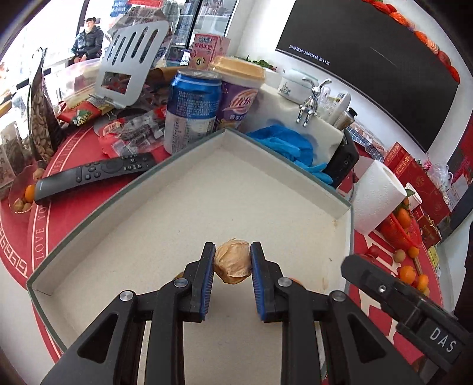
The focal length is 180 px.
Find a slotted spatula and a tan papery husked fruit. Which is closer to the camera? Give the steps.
Slotted spatula: pixel (130, 65), depth: about 16.6 cm
Tan papery husked fruit: pixel (233, 262), depth: about 10.0 cm
Compare the depths: 10.0 < 16.6
Answer: tan papery husked fruit
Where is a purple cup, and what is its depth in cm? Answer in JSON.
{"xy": [236, 98], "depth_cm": 20.7}
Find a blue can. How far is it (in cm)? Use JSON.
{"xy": [192, 110], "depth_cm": 17.6}
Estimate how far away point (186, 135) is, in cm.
19.8
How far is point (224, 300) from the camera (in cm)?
12.7
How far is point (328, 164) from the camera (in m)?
0.260
